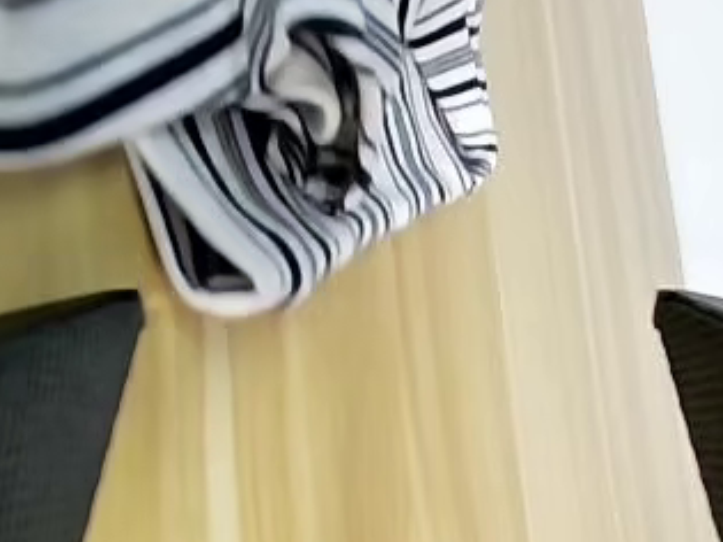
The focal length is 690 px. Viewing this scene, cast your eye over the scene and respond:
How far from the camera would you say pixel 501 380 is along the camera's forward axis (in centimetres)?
28.1

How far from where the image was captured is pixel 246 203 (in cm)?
13.2

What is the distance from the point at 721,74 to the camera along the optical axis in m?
0.588

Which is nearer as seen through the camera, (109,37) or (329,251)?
(109,37)

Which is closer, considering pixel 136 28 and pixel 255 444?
pixel 136 28

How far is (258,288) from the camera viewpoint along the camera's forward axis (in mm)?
135

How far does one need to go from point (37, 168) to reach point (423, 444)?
149mm

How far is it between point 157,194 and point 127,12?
0.031 m

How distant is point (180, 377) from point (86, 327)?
2.04 inches

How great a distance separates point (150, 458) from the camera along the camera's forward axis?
12.5 centimetres

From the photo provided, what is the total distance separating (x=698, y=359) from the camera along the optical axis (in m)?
0.088

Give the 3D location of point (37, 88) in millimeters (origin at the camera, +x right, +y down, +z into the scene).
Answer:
(-47, -27, 100)

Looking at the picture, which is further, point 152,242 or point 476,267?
point 476,267

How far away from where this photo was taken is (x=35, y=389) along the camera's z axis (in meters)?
0.072

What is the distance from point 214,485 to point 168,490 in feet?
0.040

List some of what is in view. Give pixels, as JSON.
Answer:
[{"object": "table", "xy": [632, 127]}]

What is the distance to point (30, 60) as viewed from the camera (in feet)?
0.325

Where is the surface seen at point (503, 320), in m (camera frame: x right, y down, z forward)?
(0.059, 0.020, 0.290)
